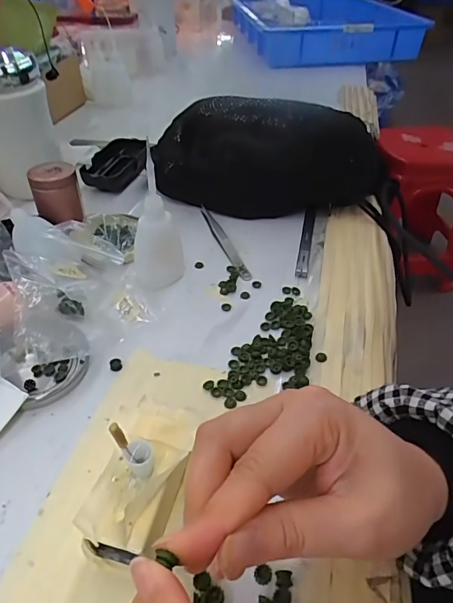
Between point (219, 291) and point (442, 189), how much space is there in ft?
4.33

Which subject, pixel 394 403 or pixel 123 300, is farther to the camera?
pixel 123 300

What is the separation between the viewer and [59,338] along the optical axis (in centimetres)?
33.4

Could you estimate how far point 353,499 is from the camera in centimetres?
17.2

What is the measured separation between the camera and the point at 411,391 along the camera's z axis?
0.806 ft

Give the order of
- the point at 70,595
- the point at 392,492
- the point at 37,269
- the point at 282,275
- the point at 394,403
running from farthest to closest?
1. the point at 282,275
2. the point at 37,269
3. the point at 394,403
4. the point at 70,595
5. the point at 392,492

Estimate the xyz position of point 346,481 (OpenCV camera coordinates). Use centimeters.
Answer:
(4.8, 7.2, 17.8)

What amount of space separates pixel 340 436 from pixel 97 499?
0.12 meters

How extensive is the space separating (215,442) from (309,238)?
0.31 meters

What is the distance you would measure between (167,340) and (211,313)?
0.05 meters

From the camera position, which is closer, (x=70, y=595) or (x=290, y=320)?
(x=70, y=595)

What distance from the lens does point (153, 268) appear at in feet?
1.26

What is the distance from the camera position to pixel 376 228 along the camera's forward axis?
1.522 feet

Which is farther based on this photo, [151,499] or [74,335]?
[74,335]

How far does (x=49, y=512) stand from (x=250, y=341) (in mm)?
176

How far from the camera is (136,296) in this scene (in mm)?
382

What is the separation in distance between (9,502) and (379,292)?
0.31 meters

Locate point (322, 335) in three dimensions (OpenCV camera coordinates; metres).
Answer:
(0.075, 0.026, 0.347)

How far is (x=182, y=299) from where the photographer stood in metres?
0.38

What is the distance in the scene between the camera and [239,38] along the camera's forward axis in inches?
46.70

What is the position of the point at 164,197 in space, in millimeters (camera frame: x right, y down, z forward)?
(-71, -120, 509)

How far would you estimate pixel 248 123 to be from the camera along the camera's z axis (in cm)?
47.3

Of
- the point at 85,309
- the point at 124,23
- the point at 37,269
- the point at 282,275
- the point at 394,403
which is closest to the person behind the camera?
the point at 394,403
